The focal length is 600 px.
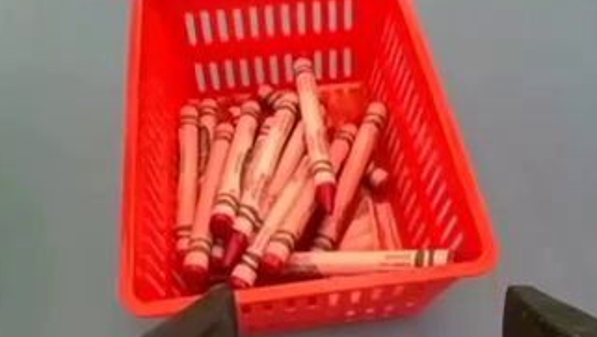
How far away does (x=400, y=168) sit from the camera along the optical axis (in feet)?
0.810

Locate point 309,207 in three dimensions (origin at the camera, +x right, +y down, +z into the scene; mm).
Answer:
(4, 15, 229)

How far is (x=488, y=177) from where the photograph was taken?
26.7cm

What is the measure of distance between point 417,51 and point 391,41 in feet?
0.096

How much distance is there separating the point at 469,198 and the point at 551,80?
0.143m

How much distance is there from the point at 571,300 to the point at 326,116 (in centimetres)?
13.1

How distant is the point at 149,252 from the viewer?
196mm

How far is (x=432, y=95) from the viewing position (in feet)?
0.717

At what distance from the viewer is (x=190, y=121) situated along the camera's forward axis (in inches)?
10.36

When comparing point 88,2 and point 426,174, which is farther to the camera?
point 88,2

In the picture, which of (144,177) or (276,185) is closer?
(144,177)

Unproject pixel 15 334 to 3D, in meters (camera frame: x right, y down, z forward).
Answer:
(-0.108, 0.063, 0.227)

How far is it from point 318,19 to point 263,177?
0.083 meters

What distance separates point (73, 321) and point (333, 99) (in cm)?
15.0

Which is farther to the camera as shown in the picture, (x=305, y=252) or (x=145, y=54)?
(x=145, y=54)

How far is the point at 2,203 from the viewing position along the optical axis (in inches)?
10.45

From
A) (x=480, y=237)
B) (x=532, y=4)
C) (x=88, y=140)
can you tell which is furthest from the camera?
(x=532, y=4)

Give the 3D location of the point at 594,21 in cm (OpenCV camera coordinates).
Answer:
(16.1, -7.9, 33.0)

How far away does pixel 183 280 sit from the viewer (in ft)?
0.700

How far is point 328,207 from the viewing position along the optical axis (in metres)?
0.226

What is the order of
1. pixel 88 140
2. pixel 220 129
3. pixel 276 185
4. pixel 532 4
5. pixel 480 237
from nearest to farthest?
pixel 480 237 → pixel 276 185 → pixel 220 129 → pixel 88 140 → pixel 532 4

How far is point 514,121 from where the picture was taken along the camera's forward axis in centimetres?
28.7

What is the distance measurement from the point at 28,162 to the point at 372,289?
0.596ft
